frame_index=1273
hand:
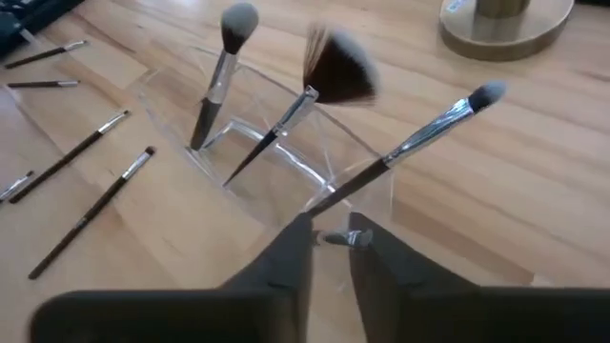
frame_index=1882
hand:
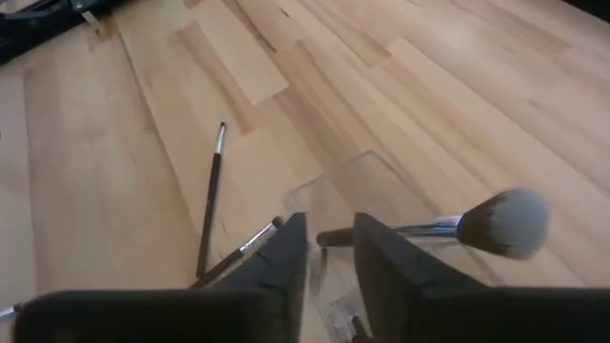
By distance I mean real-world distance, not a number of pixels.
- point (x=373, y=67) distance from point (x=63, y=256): 32.0 centimetres
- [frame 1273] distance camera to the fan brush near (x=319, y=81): 14.3 centimetres
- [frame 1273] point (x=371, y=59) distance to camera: 29.4 centimetres
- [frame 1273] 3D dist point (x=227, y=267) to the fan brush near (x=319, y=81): 14.5 centimetres
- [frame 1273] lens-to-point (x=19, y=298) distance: 24.3 centimetres
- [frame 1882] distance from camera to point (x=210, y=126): 29.6 centimetres
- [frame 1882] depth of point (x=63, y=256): 26.0 centimetres
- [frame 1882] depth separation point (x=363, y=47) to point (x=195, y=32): 6.4 centimetres
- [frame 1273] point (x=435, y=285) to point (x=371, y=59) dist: 27.1 centimetres
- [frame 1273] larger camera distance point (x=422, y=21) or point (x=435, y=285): Point (x=422, y=21)
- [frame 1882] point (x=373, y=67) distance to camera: 29.1 centimetres
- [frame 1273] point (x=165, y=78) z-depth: 35.6 centimetres
